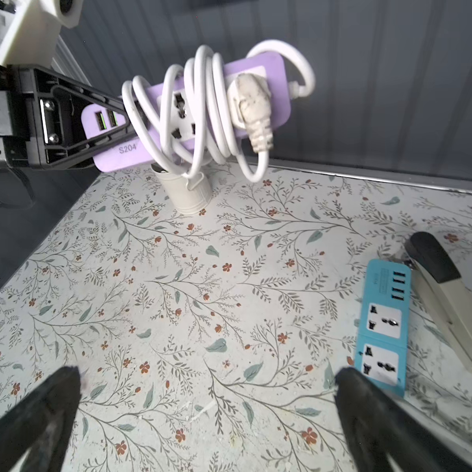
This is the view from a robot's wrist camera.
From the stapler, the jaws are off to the left as seen in the photo.
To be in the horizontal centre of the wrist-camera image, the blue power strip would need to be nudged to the left.
